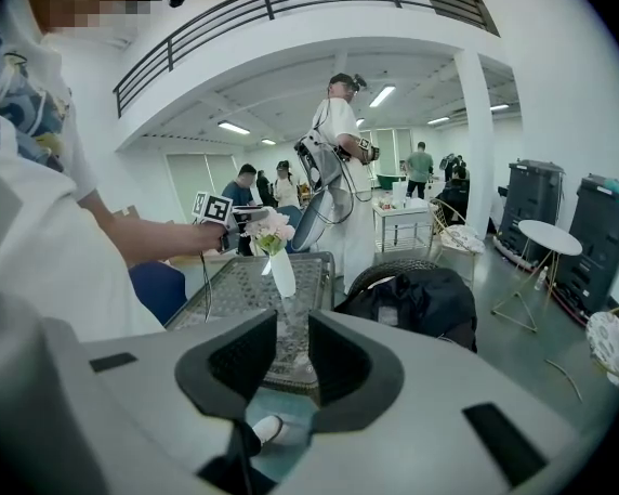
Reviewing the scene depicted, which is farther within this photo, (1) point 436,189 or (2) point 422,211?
(1) point 436,189

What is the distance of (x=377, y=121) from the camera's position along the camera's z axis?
4.539 m

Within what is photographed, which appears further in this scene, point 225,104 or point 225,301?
point 225,104

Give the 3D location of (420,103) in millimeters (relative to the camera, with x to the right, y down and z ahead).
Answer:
(2997, -3623, 2910)

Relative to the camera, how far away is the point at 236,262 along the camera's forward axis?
36.65 inches

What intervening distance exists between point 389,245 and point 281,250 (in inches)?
75.72

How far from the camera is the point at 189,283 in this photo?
225.1 cm

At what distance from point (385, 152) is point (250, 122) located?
15.384 ft

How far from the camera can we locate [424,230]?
91.37 inches

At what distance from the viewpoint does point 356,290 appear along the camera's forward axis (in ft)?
2.628

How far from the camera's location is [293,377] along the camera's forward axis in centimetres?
34.2

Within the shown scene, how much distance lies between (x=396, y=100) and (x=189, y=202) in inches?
234.14

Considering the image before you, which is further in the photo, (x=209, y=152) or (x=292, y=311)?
(x=209, y=152)

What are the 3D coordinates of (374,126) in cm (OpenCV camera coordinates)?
(243.0, -424.6, 477.5)

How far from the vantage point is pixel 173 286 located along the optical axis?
833mm

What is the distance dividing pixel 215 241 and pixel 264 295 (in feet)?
1.114

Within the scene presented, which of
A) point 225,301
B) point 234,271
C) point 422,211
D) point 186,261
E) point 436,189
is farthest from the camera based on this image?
point 436,189

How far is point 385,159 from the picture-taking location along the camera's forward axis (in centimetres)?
528.5

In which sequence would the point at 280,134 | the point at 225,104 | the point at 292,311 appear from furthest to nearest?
1. the point at 280,134
2. the point at 225,104
3. the point at 292,311

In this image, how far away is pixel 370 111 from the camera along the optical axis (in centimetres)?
357.5

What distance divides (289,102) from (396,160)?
4355 millimetres

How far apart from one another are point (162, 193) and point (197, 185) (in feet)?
3.999

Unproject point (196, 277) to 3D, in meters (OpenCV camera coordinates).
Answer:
(-1.894, 0.547, 2.385)
